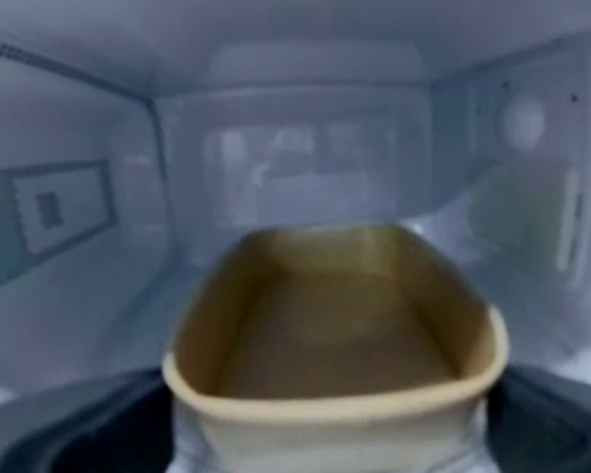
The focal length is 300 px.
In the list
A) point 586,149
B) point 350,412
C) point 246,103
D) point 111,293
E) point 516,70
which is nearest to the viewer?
point 350,412

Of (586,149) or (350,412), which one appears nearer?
(350,412)

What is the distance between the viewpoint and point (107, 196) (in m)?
0.22

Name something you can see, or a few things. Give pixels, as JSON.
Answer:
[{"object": "container", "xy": [338, 311]}, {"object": "microwave", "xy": [291, 16]}]

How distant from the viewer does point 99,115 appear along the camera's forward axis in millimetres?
189

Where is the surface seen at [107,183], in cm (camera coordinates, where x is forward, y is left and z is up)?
(21.6, 14.7, 4.0)

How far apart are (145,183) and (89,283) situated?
105 mm

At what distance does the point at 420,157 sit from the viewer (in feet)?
0.97

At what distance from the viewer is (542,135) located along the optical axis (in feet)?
0.46

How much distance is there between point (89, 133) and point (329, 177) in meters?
0.21

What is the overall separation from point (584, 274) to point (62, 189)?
0.31m

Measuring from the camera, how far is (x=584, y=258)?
119mm

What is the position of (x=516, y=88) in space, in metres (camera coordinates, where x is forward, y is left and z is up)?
(0.156, -0.148, 0.102)

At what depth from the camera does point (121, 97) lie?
208 millimetres

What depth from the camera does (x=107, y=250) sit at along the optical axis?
21.3 cm

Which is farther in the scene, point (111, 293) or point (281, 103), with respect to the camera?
point (281, 103)

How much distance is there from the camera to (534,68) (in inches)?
5.35

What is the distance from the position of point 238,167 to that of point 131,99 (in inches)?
4.44
